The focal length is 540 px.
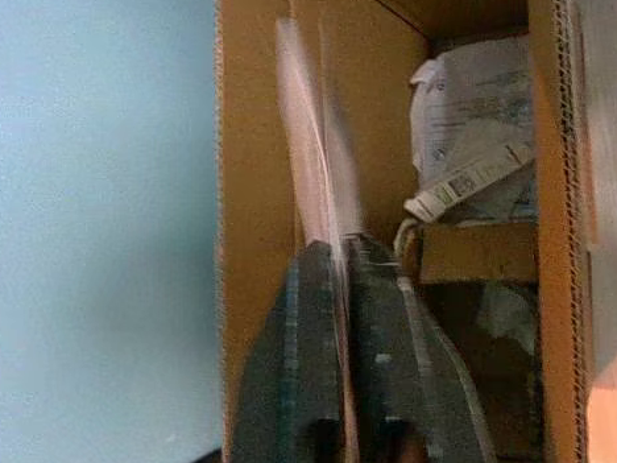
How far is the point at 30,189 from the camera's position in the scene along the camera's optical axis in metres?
0.343

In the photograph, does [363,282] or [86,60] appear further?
[86,60]

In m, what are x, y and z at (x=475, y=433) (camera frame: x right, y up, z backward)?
(0.020, -0.025, -0.067)

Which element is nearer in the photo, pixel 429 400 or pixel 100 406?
pixel 429 400

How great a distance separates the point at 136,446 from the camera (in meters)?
0.394

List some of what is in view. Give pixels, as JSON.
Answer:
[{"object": "small brown carton", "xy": [473, 252]}]

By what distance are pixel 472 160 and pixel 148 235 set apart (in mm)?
253

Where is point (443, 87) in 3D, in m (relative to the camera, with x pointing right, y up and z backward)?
(0.107, 0.114, -0.420)

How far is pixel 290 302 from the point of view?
8.2cm

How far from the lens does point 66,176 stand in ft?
1.194

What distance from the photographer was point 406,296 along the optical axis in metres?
0.082

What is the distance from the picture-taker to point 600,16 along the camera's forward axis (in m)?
0.524

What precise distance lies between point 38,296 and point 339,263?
1.003ft

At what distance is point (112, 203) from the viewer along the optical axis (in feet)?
1.290

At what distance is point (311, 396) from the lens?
0.069 m

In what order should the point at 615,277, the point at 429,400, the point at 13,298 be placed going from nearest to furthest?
the point at 429,400 → the point at 13,298 → the point at 615,277

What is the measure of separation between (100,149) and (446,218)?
0.261 metres

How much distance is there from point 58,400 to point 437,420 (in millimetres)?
340
